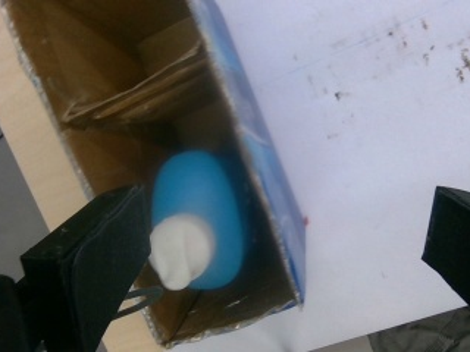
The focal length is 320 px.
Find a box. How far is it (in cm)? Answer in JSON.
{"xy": [131, 63], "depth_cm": 30.9}
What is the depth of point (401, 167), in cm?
32.4
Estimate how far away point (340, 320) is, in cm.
35.5
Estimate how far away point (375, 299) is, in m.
0.347
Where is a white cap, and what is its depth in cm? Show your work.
Position in the image: (181, 236)
Edges: (164, 219), (199, 277)
Apparent size = √((199 − 164)² + (277 − 219)²) = 68 px
Real size ≈ 3.3 cm
Distance from the camera = focal length × real size / apparent size = 320 × 3.3 / 68 = 15.5 cm
